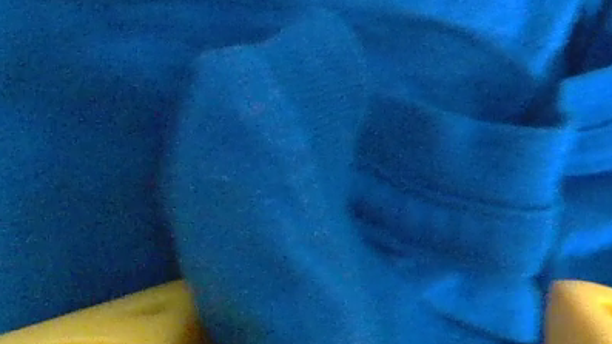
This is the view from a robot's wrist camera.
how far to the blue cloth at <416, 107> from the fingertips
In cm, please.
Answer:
3.3 centimeters.
